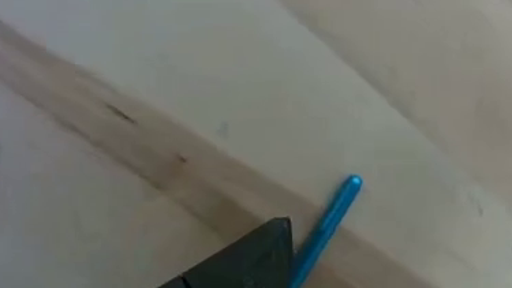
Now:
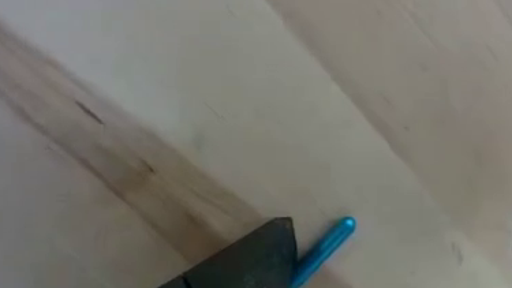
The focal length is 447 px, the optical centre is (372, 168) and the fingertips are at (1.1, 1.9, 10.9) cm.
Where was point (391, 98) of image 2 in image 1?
[394, 68]
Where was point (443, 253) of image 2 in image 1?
[459, 206]
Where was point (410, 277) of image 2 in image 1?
[430, 232]
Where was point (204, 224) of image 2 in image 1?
[236, 205]
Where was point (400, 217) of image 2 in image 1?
[414, 176]
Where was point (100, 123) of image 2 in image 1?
[131, 122]
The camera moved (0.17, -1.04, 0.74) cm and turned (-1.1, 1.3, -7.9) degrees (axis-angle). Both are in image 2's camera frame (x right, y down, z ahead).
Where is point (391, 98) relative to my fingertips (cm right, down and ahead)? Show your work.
In image 1: (394, 68)
Lens distortion: small
With the camera's turn undone = (394, 68) rotated by (1.1, -1.3, 7.9) degrees = (398, 62)
Parallax in y = 62 - 98 = -36 px
Pixels from centre = 62 - 168 = -106 px
Depth = (focal length * move down - pixels from centre * move ahead) / parallax = (447 * (-1.04) - (-106) * 0.74) / (-36) = (-464.88 - (-78.44)) / (-36) = -386.44 / (-36) = 10.7 cm
Right of the camera = (x - centre x) * depth / focal length = (391 - 372) * 10.7 / 447 = 0.5 cm
Down from the camera = (y - centre y) * depth / focal length = (98 - 168) * 10.7 / 447 = -1.7 cm
Offset = (right, down, depth) - fingertips = (0.5, -1.7, 10.7) - (1.1, 1.9, 10.9) = (-0.6, -3.6, -0.2) cm
If I closed now, would that point be between the fingertips? no
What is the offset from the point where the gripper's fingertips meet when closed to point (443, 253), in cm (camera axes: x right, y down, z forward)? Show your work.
In image 1: (459, 206)
Lens distortion: small
With the camera's turn undone = (459, 206) rotated by (1.1, -1.3, 7.9) degrees = (443, 208)
Parallax in y = 208 - 253 = -45 px
Pixels from centre = 208 - 168 = 40 px
Depth = (focal length * move down - pixels from centre * move ahead) / parallax = (447 * (-1.04) - 40 * 0.74) / (-45) = (-464.88 - 29.6) / (-45) = -494.48 / (-45) = 11.0 cm
Right of the camera = (x - centre x) * depth / focal length = (443 - 372) * 11.0 / 447 = 1.7 cm
Down from the camera = (y - centre y) * depth / focal length = (253 - 168) * 11.0 / 447 = 2.1 cm
Offset = (right, down, depth) - fingertips = (1.7, 2.1, 11.0) - (1.1, 1.9, 10.9) = (0.6, 0.2, 0.1) cm
If I closed now, would that point be between the fingertips? yes
